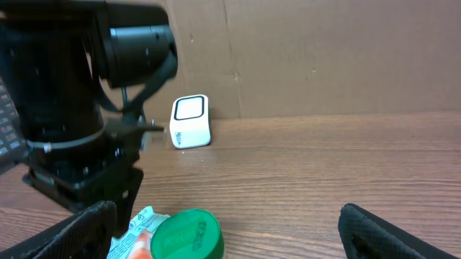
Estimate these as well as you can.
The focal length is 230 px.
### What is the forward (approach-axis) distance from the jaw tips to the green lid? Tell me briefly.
Estimated 8.2 cm.

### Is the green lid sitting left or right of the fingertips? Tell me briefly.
It's left for the green lid.

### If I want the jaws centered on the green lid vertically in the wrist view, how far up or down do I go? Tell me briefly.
It's 10.7 cm down.

